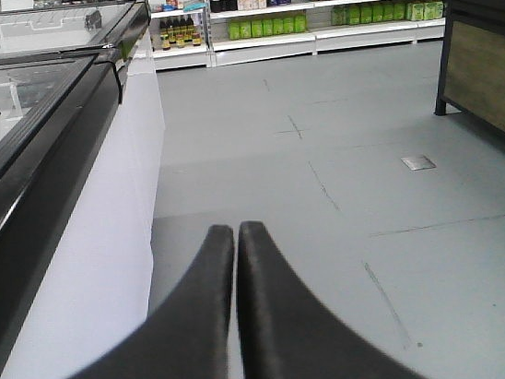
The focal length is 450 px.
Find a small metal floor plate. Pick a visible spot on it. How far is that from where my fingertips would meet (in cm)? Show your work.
Where the fingertips would meet: at (236, 252), depth ~ 12.0 cm
Small metal floor plate: at (416, 163), depth ~ 206.9 cm
Forward = object depth - fingertip depth = 206.9 - 12.0 = 194.9 cm
Right of the fingertips ~ 82.3 cm
Down from the fingertips ~ 8.1 cm
Distance = sqrt(forward**2 + right**2 + down**2) = sqrt(194.9**2 + 82.3**2 + 8.1**2) = 211.7 cm
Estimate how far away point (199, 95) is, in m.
3.232
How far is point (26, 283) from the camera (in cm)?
37.0
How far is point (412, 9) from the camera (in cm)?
397.8
